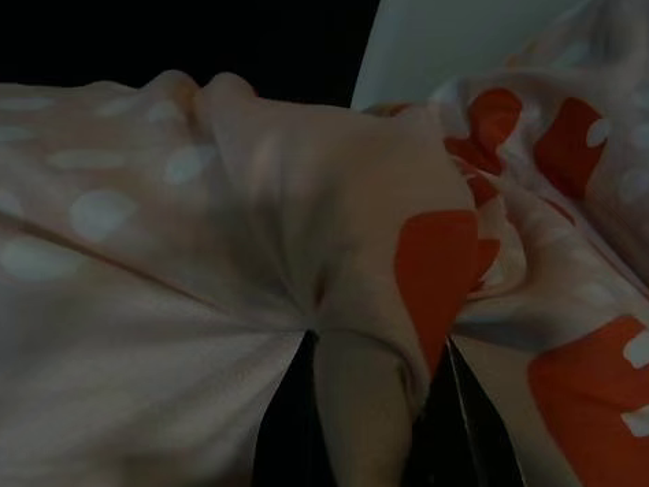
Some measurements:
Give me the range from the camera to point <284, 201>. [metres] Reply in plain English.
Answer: The camera is separated from point <284, 201> by 0.104 m.
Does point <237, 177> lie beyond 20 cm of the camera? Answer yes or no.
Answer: no
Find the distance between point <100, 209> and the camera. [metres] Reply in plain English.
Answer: Looking through the camera, point <100, 209> is about 0.112 m away.
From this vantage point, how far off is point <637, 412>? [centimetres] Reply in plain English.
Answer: Point <637, 412> has a depth from the camera of 10.3 cm.
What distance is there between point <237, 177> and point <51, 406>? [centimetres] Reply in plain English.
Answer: The 3D distance between point <237, 177> and point <51, 406> comes to 5.4 cm.
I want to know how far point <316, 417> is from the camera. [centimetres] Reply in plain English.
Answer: Point <316, 417> lies at roughly 7.1 cm from the camera.
